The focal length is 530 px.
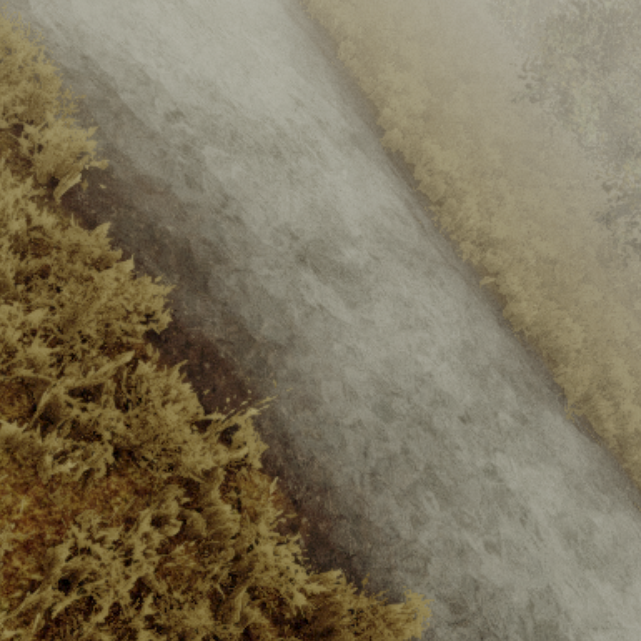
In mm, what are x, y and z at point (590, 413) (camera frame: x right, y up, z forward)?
(4495, -1501, 9082)

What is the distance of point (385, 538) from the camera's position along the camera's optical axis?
15.9 ft

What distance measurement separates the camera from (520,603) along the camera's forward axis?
224 inches

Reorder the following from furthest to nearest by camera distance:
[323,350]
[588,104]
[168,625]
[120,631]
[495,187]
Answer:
1. [588,104]
2. [495,187]
3. [323,350]
4. [168,625]
5. [120,631]

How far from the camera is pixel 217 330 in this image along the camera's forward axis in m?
4.71

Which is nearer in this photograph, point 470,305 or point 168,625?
point 168,625

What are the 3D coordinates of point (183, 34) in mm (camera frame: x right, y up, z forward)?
(-1890, 3992, 7044)

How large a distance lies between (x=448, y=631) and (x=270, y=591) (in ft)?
6.66

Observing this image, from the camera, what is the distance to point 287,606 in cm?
378

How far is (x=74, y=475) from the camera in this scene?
3342 mm

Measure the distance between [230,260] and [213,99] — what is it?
8.87 ft

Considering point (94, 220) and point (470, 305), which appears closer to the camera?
point (94, 220)

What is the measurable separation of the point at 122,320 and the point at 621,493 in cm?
812

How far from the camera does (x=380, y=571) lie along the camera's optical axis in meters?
4.63

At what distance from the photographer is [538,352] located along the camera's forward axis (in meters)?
9.20

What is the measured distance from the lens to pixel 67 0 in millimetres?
5697

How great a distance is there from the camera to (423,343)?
275 inches

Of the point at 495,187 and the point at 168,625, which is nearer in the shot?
the point at 168,625

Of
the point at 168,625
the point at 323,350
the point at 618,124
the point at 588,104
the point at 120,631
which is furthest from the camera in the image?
the point at 618,124

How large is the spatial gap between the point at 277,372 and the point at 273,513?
4.14 ft

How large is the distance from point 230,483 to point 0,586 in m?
1.54

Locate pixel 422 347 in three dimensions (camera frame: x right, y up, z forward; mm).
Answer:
(1310, -307, 6930)

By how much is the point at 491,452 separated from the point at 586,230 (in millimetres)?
10454
